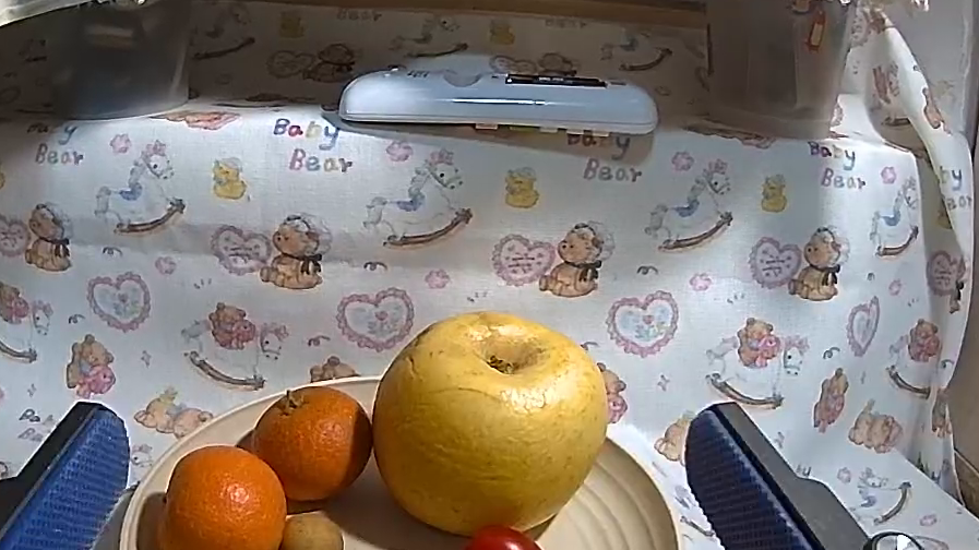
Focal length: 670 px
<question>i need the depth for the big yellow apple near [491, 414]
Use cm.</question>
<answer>21.3 cm or so.</answer>
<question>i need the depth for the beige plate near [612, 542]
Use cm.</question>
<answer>22.3 cm or so.</answer>
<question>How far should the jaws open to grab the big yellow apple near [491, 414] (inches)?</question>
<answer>Roughly 3.2 in.</answer>
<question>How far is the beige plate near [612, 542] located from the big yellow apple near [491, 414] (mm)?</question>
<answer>Roughly 77 mm in a straight line.</answer>
